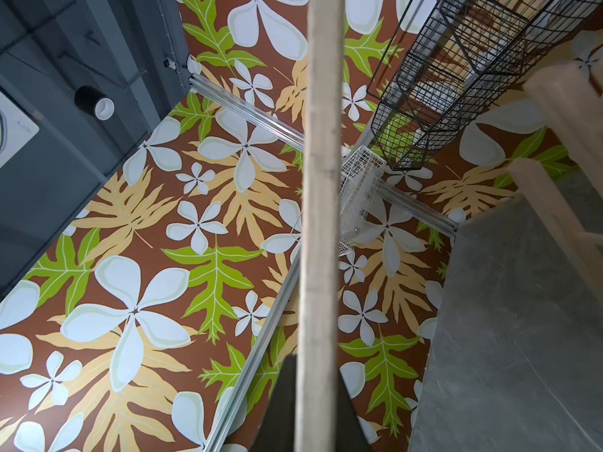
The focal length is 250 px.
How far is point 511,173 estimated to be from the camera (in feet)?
0.56

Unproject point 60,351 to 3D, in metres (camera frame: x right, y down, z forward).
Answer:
(-0.503, 0.245, 0.548)

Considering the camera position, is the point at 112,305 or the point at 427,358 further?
the point at 427,358

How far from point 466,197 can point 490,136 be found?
0.21 meters

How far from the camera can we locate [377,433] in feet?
2.04

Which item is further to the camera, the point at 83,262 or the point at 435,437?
the point at 83,262

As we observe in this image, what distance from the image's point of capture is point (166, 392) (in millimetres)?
565

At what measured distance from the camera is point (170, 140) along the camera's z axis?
74.0 cm

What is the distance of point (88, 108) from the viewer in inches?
68.08

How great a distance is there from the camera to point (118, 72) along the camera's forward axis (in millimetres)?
2232

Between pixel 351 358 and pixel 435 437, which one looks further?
pixel 351 358

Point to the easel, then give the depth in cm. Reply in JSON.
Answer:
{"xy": [560, 129], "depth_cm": 12.0}

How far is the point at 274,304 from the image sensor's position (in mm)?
636

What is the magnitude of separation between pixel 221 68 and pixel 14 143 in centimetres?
152.8

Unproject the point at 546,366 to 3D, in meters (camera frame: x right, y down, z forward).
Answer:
(0.388, 0.207, 0.386)

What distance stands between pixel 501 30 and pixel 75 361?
3.198 feet

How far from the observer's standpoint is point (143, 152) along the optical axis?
712mm

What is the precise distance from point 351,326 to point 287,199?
38.0 centimetres
